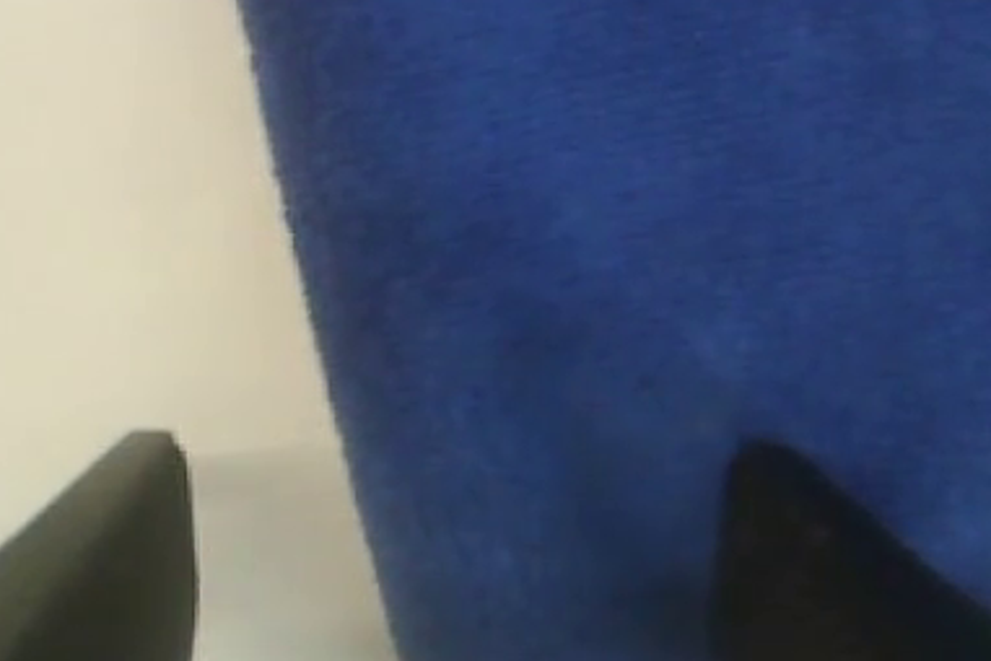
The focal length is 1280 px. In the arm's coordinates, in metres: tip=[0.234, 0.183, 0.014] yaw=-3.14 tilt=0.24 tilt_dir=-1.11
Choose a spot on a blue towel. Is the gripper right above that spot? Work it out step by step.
Blue towel: pixel (769, 19)
Spot straight below the gripper: (452, 535)
Error right in the picture ≈ 0.027 m
Error up in the picture ≈ 0.049 m
Picture right, in the arm's axes = (cos(yaw), sin(yaw)) = (cos(-3.14), sin(-3.14)) = (-1.000, -0.002)
Picture up, in the arm's axes = (-sin(yaw), cos(yaw)) = (0.002, -1.000)
Move = error right · picture right + error up · picture up = 0.027 · (-1.000, -0.002) + 0.049 · (0.002, -1.000) = (-0.027, -0.049) m
New position = tip + move = (0.234, 0.183) + (-0.027, -0.049) = (0.207, 0.134) m
Distance to move = √((-0.027)² + (-0.049)²) = 0.056 m
Lined up (within 0.02 m)? 0.056 ≥ 0.02, so no
